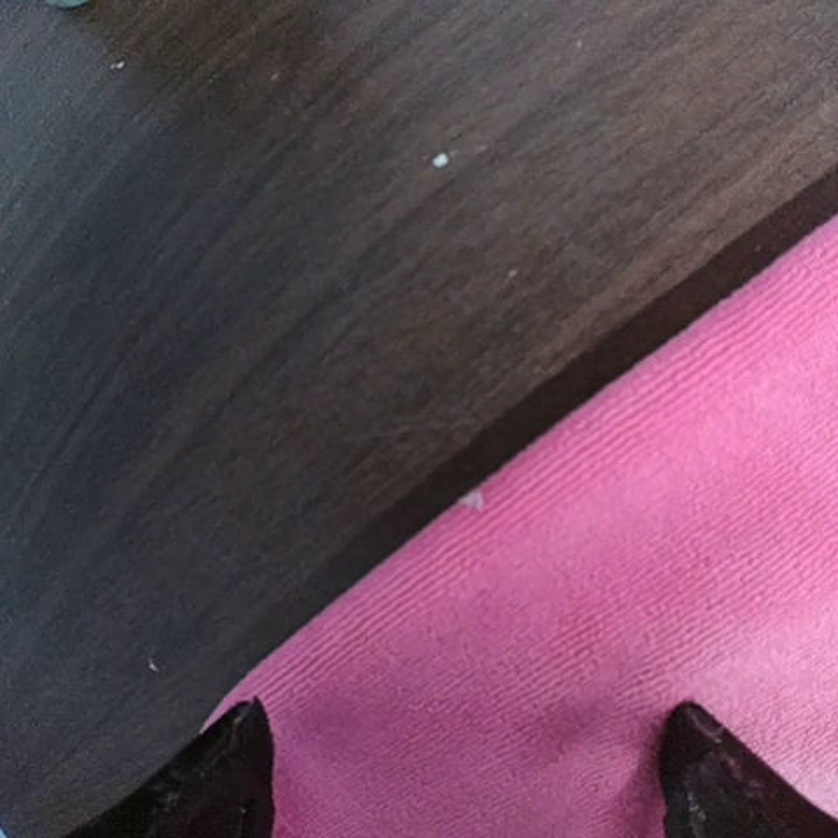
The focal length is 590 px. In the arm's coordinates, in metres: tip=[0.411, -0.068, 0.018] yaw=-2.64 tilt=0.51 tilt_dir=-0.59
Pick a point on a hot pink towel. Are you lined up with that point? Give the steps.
Hot pink towel: pixel (758, 533)
Spot straight below the gripper: (475, 728)
Gap right in the image ≈ 0.047 m
Gap up in the image ≈ 0.037 m
Image right, in the arm's axes = (cos(yaw), sin(yaw)) = (cos(-2.64), sin(-2.64)) = (-0.877, -0.481)
Image up, in the arm's axes = (-sin(yaw), cos(yaw)) = (0.481, -0.877)
Move = gap right × image right + gap up × image up = 0.047 × (-0.877, -0.481) + 0.037 × (0.481, -0.877) = (-0.023, -0.055) m
Target = tip + move = (0.411, -0.068) + (-0.023, -0.055) = (0.388, -0.123) m
Distance to move = √((-0.023)² + (-0.055)²) = 0.060 m
Lined up (within 0.02 m)? 0.060 ≥ 0.02, so no
